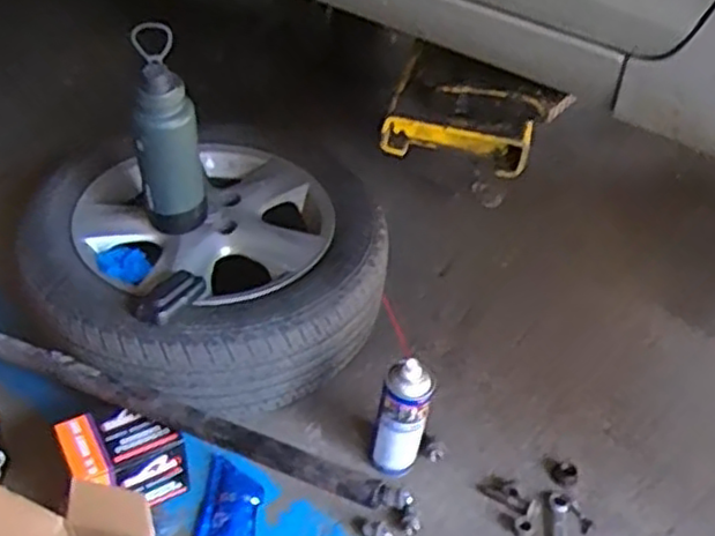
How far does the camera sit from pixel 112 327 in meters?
1.003

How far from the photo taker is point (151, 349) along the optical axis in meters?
1.003

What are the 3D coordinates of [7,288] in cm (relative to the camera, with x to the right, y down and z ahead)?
(-74.0, 4.3, 155.6)

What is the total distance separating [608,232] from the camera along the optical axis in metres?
1.465

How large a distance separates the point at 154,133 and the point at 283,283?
0.930 ft

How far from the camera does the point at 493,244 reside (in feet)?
4.756

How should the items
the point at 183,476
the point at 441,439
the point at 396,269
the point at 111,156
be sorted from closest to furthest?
the point at 183,476
the point at 441,439
the point at 111,156
the point at 396,269

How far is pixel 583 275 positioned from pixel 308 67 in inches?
27.78

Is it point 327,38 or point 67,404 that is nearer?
point 67,404

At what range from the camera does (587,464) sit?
44.47 inches

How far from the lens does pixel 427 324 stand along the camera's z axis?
1358 mm

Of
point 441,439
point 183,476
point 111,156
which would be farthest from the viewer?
point 111,156

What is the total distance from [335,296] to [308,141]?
756 mm

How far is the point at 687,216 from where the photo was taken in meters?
1.482

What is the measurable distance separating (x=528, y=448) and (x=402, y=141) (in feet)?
1.676

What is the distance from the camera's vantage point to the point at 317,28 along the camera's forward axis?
5.025ft

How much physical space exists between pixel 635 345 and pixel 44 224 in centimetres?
100.4

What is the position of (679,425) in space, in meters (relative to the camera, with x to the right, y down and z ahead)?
(0.489, 0.241, 1.180)

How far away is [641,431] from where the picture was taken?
1.179 m

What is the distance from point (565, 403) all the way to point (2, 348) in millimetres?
871

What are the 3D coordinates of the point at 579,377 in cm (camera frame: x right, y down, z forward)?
(36.0, 17.9, 125.6)

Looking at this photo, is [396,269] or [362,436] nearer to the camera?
[362,436]

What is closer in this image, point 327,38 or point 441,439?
point 441,439
